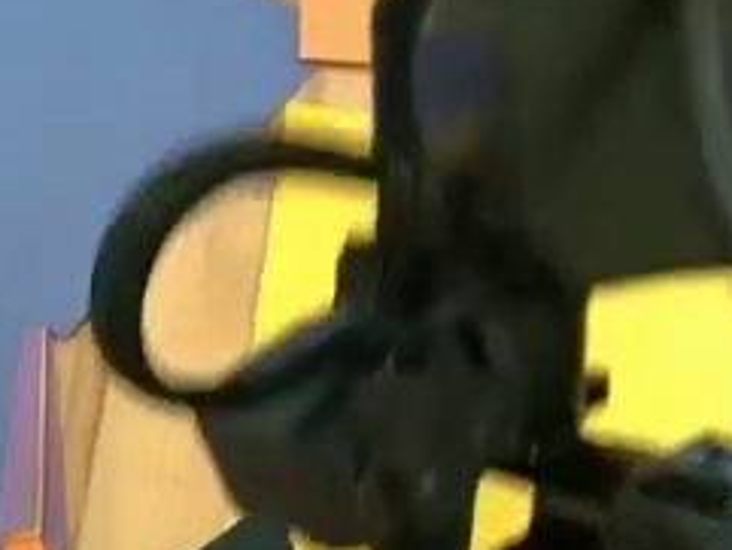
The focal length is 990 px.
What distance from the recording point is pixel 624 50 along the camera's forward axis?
0.170m

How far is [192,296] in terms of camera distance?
17.62 inches

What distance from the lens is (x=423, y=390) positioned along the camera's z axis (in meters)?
0.217

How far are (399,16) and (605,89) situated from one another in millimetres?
86

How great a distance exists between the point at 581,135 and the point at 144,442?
0.282 meters

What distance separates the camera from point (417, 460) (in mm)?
218

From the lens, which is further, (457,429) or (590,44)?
(457,429)

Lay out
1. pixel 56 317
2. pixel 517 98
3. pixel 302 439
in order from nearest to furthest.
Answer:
pixel 517 98 < pixel 302 439 < pixel 56 317

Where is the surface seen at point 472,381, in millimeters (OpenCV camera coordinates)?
(25, 25, 229)

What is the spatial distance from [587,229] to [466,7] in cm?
4.5

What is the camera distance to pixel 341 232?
1.546 feet

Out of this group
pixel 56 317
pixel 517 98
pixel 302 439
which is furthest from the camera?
pixel 56 317

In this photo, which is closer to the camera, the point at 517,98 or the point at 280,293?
the point at 517,98

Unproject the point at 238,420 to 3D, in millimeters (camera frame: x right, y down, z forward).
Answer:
(-28, 32, 216)

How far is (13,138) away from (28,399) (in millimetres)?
142

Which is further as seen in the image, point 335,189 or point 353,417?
point 335,189

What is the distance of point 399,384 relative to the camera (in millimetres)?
214

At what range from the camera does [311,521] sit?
0.705ft

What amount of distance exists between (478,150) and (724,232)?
0.048 m

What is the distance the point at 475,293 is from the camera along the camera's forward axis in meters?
0.233

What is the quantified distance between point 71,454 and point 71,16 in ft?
0.810

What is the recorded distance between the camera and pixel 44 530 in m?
0.380

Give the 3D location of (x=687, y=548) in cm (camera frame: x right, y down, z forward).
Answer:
(3.1, 2.6, 9.1)
